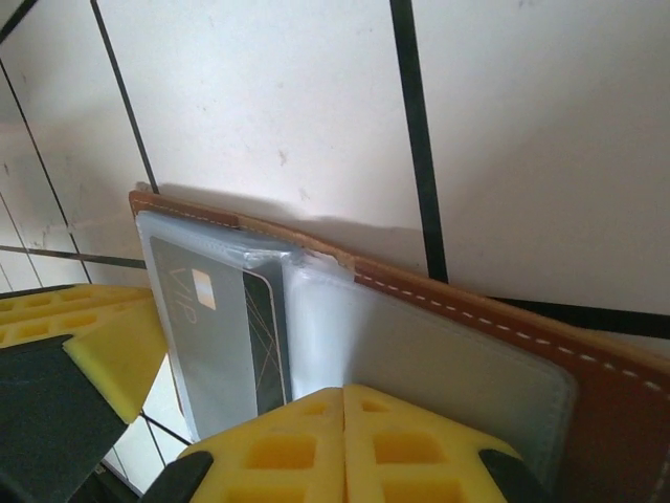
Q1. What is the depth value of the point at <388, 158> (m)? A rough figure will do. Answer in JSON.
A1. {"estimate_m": 0.08}

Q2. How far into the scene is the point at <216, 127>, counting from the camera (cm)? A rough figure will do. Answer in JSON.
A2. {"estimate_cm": 11}

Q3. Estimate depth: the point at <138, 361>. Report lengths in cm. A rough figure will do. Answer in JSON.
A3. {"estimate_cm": 14}

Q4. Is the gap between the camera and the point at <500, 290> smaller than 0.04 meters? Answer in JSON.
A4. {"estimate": false}

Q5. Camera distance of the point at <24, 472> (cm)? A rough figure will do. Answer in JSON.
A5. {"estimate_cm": 12}

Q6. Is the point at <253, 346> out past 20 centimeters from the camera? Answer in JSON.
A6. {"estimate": false}

